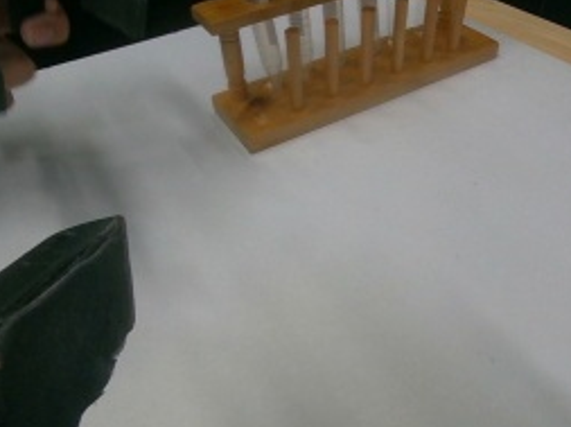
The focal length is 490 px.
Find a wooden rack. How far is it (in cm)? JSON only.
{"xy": [339, 84], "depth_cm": 37.6}
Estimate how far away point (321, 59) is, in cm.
40.2
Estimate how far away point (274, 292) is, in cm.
26.1
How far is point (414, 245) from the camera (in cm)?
27.9
